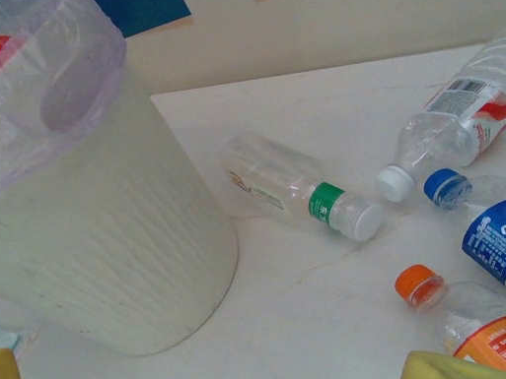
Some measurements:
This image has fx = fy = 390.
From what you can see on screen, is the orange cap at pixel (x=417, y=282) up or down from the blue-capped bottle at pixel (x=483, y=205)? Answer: down
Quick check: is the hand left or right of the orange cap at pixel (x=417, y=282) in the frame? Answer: left
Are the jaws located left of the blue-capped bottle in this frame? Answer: Yep.
